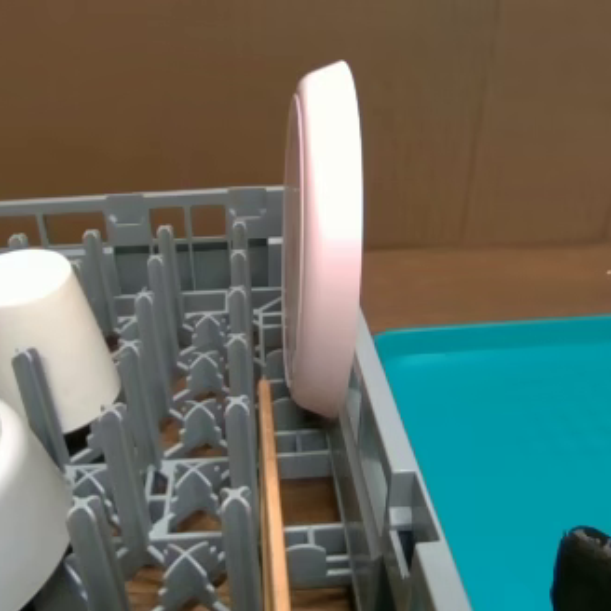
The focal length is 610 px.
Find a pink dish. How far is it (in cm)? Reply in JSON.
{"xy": [323, 196], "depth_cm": 23.9}
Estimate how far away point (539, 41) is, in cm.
50.8
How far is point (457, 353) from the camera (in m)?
0.44
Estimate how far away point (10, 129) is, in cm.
55.5
